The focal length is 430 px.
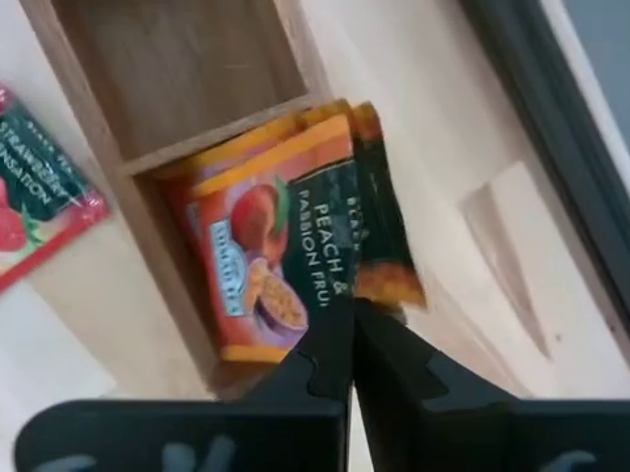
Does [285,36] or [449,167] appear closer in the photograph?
[285,36]

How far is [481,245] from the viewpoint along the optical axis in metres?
0.212

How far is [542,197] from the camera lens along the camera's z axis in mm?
215

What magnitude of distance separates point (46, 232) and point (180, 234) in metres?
0.052

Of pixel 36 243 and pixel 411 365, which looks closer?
pixel 411 365

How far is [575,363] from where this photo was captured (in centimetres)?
23.2

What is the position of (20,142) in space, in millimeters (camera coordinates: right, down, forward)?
(-114, -36, 163)

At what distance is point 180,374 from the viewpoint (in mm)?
192

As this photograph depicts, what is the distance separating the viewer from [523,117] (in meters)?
0.205

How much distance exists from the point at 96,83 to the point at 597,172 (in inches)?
8.90

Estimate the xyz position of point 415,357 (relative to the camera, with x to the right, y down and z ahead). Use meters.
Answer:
(0.017, 0.020, 0.072)

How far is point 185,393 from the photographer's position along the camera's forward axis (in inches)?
7.64

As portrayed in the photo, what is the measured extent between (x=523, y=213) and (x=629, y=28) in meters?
1.275

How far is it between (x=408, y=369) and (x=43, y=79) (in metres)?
0.176

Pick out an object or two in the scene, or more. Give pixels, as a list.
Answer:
- orange peach sachet (281,236)

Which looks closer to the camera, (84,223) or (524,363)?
(84,223)

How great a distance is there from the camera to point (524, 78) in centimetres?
19.2

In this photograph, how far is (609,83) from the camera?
1136 millimetres
